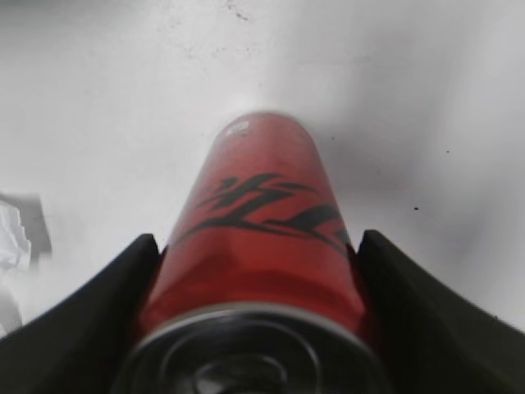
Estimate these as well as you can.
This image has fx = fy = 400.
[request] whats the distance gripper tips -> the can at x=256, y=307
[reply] about 2.2 inches
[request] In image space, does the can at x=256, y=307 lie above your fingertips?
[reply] no
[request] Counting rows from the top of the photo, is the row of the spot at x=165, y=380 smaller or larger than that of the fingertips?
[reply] larger
